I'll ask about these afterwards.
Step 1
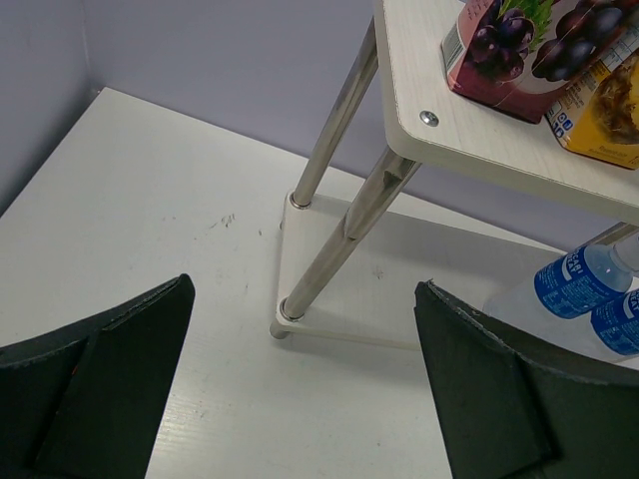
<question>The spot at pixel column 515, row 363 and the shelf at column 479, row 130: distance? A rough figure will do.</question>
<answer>approximately 19 cm</answer>
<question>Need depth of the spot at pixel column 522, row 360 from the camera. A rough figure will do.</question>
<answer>approximately 8 cm</answer>
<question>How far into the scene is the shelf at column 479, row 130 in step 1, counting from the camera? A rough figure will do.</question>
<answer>approximately 23 cm</answer>
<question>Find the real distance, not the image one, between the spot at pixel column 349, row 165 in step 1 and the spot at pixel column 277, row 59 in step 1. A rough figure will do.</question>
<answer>approximately 21 cm</answer>
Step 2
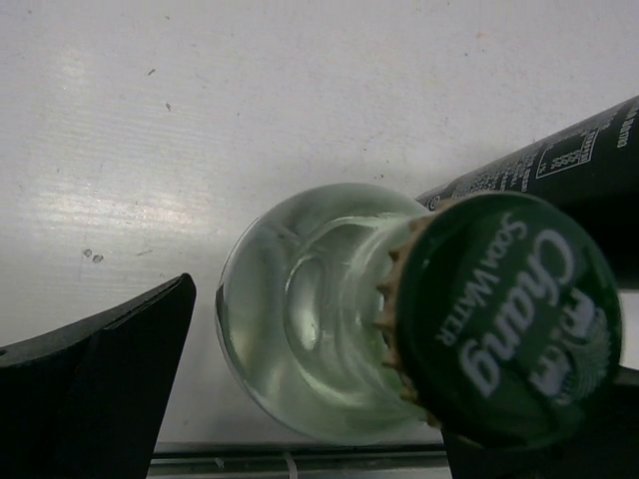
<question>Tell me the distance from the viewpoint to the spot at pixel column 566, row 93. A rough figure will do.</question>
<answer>approximately 26 cm</answer>
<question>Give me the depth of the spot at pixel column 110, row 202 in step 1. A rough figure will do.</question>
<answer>approximately 51 cm</answer>
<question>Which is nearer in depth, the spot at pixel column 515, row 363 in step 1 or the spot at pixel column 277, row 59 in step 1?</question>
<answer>the spot at pixel column 515, row 363 in step 1</answer>
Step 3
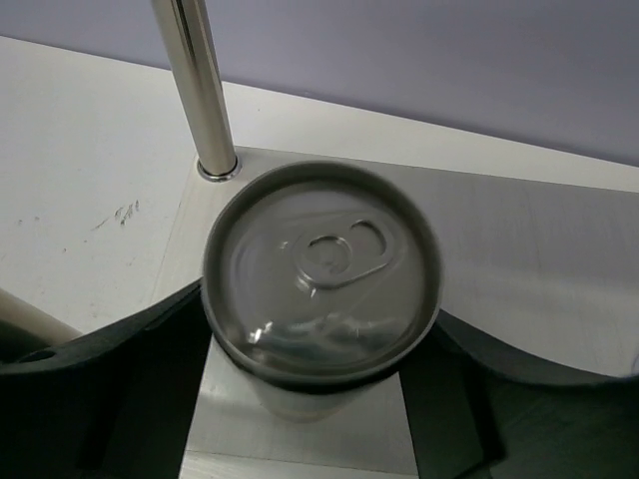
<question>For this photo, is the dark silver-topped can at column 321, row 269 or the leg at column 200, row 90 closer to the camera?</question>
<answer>the dark silver-topped can</answer>
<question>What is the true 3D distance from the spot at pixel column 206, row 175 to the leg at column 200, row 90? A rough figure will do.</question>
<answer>approximately 7 cm</answer>
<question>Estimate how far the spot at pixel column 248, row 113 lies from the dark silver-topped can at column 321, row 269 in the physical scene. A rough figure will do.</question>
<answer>approximately 33 cm</answer>
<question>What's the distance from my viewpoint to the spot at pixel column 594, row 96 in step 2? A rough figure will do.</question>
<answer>approximately 27 cm</answer>
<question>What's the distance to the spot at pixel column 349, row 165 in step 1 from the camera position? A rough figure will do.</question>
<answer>approximately 67 cm</answer>
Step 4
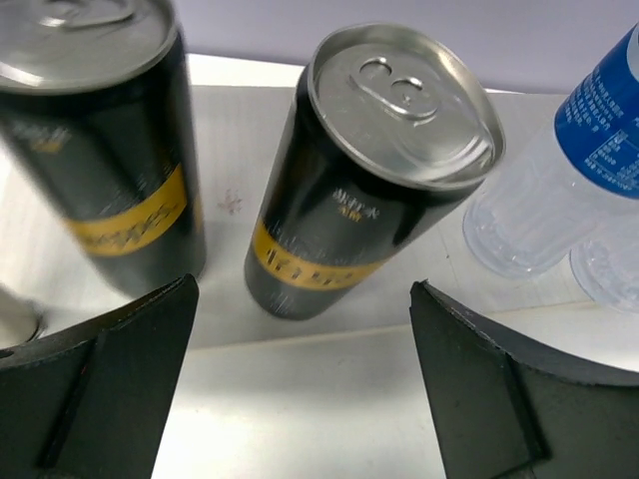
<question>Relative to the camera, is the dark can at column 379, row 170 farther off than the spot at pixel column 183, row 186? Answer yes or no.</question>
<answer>no</answer>
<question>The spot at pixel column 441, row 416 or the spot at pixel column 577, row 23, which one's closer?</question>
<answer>the spot at pixel column 441, row 416</answer>
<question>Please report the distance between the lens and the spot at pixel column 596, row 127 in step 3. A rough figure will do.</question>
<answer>approximately 36 cm</answer>
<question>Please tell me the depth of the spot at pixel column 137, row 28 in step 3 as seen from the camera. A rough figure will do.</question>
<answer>approximately 38 cm</answer>
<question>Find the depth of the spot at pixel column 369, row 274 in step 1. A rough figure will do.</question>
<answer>approximately 50 cm</answer>
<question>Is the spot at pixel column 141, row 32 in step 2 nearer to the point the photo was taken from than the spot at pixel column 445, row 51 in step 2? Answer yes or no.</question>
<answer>yes</answer>
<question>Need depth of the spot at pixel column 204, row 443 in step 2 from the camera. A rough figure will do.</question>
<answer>approximately 18 cm</answer>
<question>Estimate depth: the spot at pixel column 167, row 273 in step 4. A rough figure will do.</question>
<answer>approximately 18 cm</answer>
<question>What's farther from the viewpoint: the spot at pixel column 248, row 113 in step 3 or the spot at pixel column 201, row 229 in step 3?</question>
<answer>the spot at pixel column 248, row 113 in step 3</answer>
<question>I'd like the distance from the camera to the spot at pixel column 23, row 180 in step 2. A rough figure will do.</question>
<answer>approximately 18 cm</answer>
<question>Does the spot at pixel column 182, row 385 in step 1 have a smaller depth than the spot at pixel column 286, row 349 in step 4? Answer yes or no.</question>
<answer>no</answer>
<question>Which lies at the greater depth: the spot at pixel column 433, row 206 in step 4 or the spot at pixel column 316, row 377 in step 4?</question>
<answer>the spot at pixel column 316, row 377 in step 4</answer>
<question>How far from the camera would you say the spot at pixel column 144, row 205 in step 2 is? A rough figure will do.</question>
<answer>approximately 19 cm</answer>
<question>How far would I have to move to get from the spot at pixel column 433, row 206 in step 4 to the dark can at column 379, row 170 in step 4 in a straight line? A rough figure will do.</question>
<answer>approximately 2 cm</answer>
